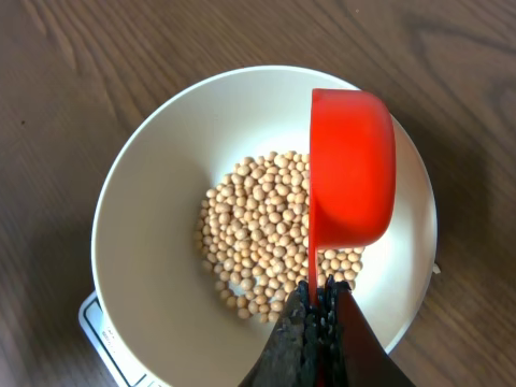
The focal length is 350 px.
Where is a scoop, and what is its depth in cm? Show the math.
Position in the image: (352, 129)
Opposite edges: (310, 196), (394, 197)
Apparent size = √((394 - 310)² + (197 - 196)²) = 84 px
Real size ≈ 2.6 cm
Distance from the camera = focal length × real size / apparent size = 350 × 2.6 / 84 = 10.8 cm
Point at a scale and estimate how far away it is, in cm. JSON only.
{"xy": [91, 324], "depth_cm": 24.9}
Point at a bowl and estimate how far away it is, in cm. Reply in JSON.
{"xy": [238, 117], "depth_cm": 21.4}
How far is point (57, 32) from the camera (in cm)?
34.7
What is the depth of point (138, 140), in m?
0.186
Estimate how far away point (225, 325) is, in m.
0.206
